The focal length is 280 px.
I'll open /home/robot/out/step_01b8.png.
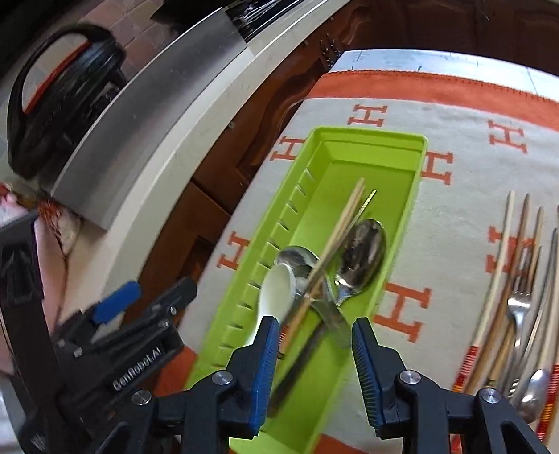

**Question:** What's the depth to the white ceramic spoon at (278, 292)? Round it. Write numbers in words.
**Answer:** Twenty-three centimetres.

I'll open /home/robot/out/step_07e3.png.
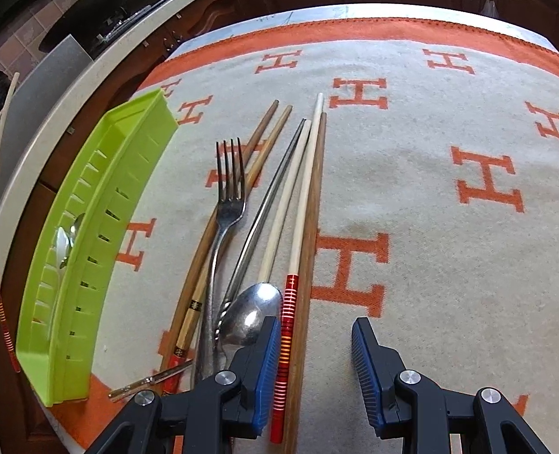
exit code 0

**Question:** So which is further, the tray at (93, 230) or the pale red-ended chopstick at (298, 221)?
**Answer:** The tray.

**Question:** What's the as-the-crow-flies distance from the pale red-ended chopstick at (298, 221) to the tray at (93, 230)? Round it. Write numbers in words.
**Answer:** Sixteen centimetres.

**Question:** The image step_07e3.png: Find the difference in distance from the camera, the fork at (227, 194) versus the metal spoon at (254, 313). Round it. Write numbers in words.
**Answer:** Five centimetres.

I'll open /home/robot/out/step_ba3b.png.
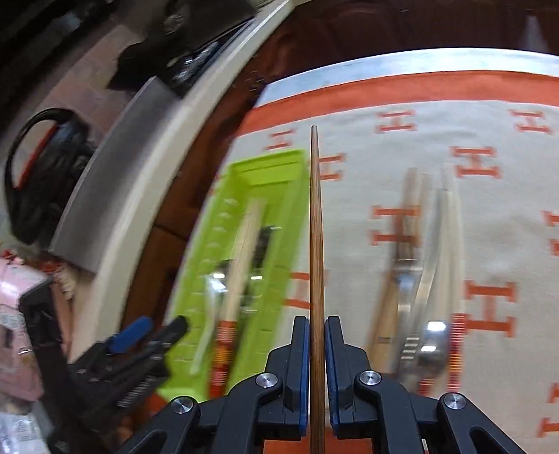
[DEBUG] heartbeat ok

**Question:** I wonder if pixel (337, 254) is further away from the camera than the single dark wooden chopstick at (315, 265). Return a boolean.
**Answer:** True

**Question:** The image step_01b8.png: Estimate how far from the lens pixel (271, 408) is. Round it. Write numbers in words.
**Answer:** Twenty centimetres.

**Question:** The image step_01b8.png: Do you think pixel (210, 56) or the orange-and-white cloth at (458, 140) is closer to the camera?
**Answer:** The orange-and-white cloth at (458, 140).

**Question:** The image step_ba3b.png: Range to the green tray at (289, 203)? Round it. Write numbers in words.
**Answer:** Twenty-seven centimetres.

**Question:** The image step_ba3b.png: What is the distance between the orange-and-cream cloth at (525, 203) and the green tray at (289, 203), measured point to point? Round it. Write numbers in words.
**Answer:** Twenty-three centimetres.

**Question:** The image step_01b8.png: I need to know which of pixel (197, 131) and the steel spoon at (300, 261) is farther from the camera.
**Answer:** Pixel (197, 131).

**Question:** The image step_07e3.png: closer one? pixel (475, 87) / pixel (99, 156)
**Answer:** Pixel (475, 87).

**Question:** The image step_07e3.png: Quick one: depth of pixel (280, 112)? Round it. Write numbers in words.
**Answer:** Twenty-two centimetres.

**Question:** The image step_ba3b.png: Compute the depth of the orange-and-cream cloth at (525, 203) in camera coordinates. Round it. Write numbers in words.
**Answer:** Seventeen centimetres.

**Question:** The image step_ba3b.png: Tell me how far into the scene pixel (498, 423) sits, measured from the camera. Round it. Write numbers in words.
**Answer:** Eleven centimetres.

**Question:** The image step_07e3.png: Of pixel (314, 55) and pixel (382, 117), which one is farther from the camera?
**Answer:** Pixel (314, 55).

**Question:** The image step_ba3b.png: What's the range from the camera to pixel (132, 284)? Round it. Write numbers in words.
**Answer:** Thirty-eight centimetres.

